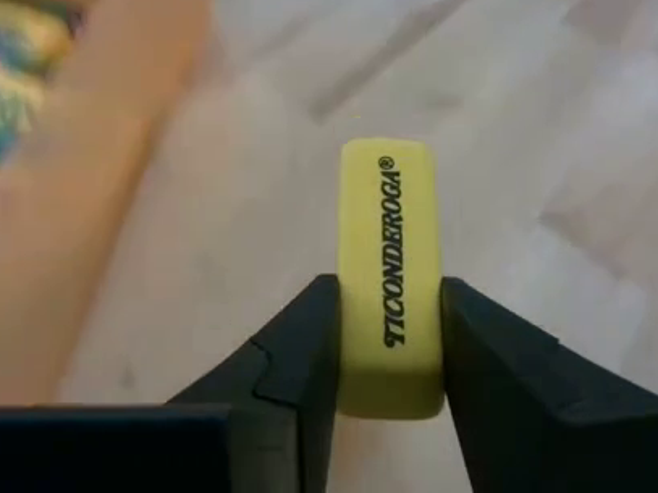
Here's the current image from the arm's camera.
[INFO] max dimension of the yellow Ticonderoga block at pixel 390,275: 2.3 in.
